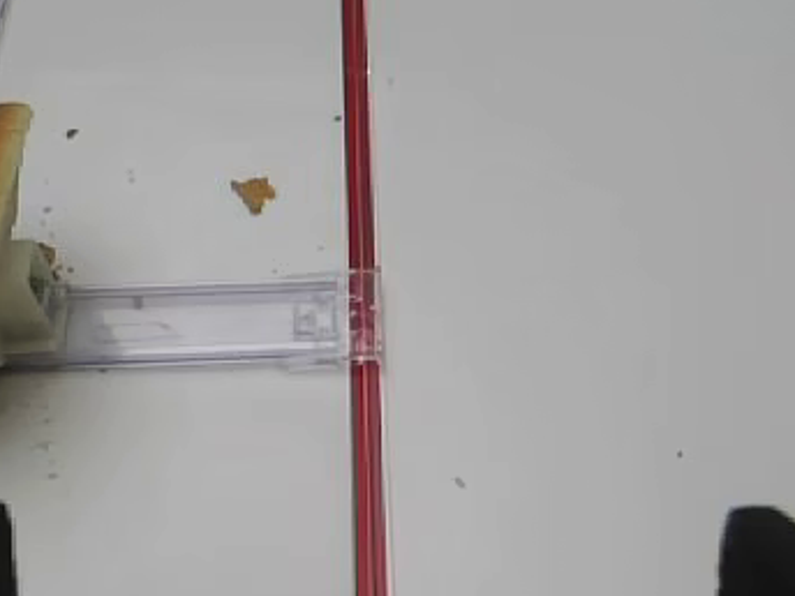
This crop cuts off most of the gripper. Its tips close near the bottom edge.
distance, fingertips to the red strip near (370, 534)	24.8 cm
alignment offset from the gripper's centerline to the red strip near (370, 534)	right: 0.2 cm and down: 13.5 cm
